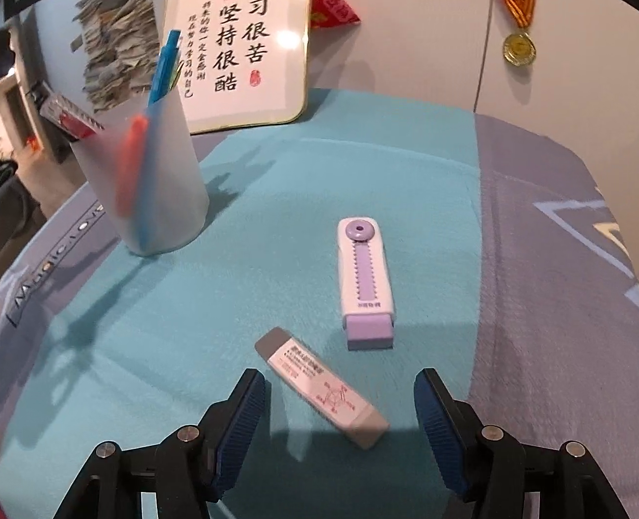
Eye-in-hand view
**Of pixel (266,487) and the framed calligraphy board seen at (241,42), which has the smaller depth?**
Pixel (266,487).

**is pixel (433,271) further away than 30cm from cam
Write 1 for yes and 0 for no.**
0

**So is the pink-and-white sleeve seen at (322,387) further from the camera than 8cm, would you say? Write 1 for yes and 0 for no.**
1

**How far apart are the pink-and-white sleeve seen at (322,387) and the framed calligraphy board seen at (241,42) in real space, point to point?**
35.7cm.

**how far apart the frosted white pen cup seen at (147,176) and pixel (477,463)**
19.5cm.

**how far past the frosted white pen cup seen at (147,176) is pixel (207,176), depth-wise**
10.1cm.

